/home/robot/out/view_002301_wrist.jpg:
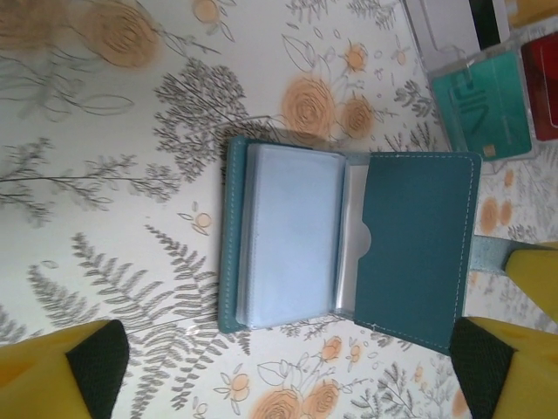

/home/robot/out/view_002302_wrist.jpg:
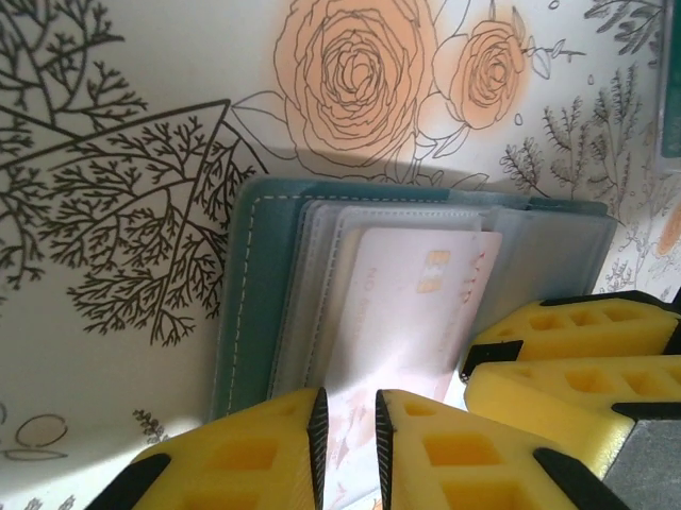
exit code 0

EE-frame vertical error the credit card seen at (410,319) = up: 0.01 m
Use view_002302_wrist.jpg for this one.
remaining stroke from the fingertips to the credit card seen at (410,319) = 0.02 m
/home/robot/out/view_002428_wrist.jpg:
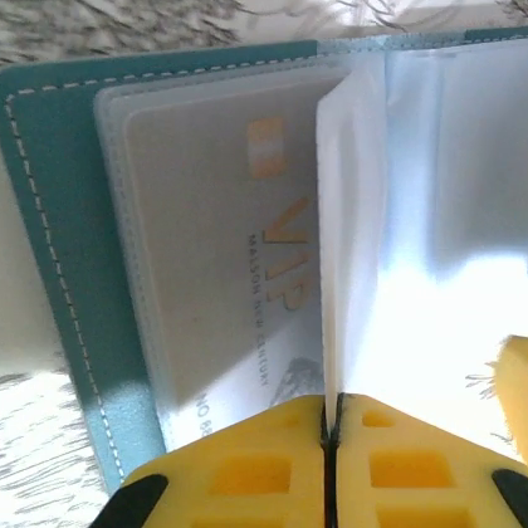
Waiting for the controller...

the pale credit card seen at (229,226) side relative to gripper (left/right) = left
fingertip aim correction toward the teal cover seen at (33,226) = left: 0.05 m; up: 0.04 m
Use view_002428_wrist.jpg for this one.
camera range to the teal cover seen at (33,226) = 0.08 m
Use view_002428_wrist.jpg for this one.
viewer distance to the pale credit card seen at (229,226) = 0.10 m
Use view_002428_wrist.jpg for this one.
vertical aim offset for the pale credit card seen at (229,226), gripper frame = up: 0.03 m
